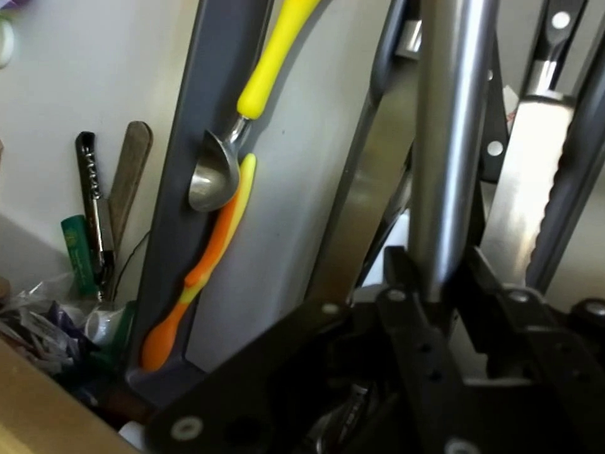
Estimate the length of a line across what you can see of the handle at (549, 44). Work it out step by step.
Real span ≈ 1.5 cm
Edge pixels: (536, 40), (567, 51)
Apparent span = √((567 − 536)² + (51 − 40)²) = 33 px
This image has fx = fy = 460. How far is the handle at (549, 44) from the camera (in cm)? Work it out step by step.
Depth = focal length × real span / apparent span = 460 × 1.5 / 33 = 20.9 cm
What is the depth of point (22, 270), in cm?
46.4
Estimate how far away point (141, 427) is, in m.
0.366
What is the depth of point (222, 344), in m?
0.347
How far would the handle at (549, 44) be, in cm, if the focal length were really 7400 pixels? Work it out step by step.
Depth = focal length × real span / apparent span = 7400 × 1.5 / 33 = 336.4 cm
